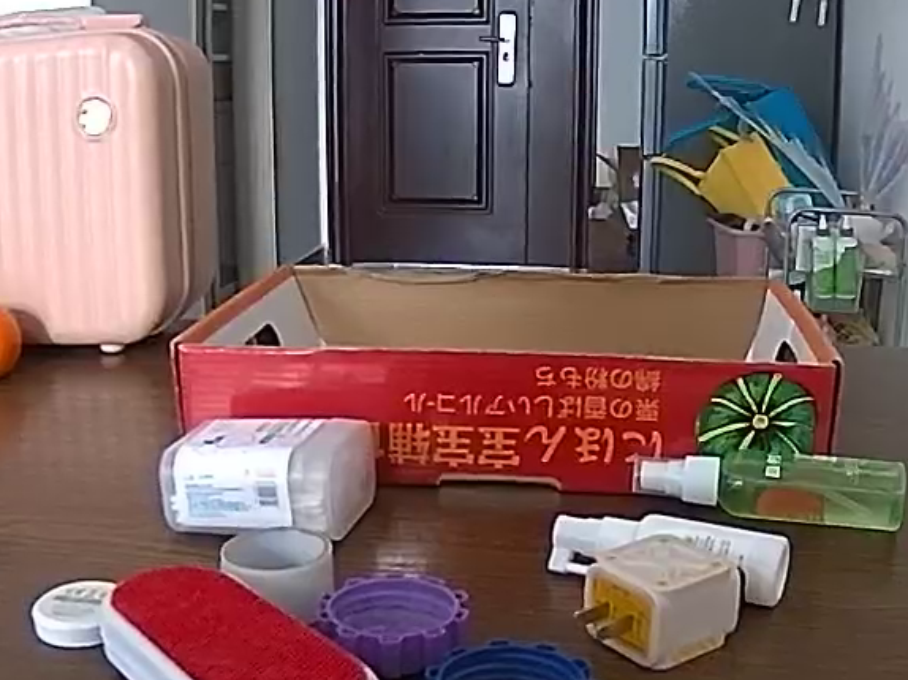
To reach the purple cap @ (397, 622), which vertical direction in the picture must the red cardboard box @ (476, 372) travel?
Down.

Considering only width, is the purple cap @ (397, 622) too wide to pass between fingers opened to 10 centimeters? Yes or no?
No.

